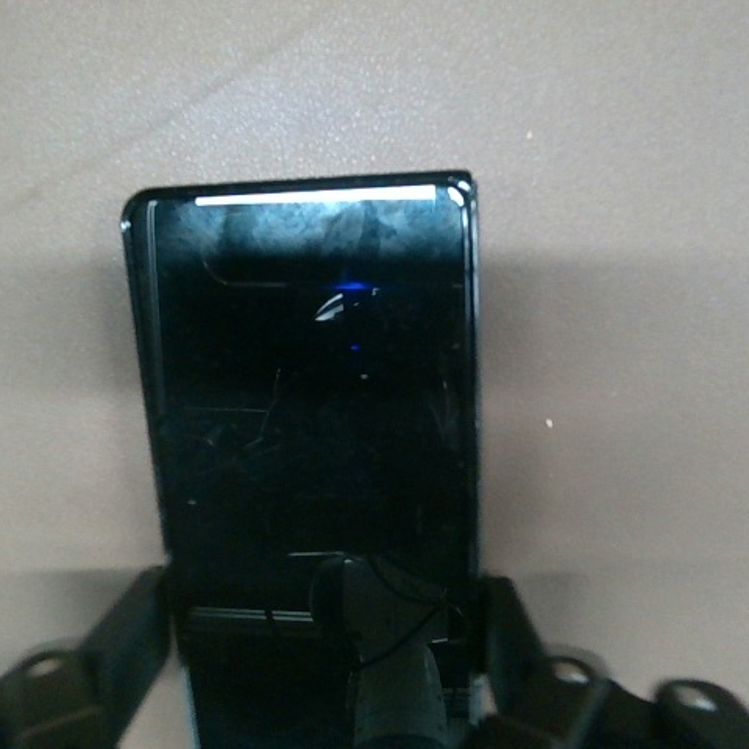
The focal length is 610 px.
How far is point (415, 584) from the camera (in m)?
0.132
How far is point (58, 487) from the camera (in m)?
0.142
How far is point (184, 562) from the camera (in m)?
0.132
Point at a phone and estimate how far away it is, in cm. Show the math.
Location: (305, 311)
Endpoints: (154, 464), (476, 458)
Apparent size = √((476 - 154)² + (464 - 458)²) = 322 px
Physical size ≈ 6.8 cm
Depth = focal length · physical size / apparent size = 610 · 6.8 / 322 = 12.9 cm
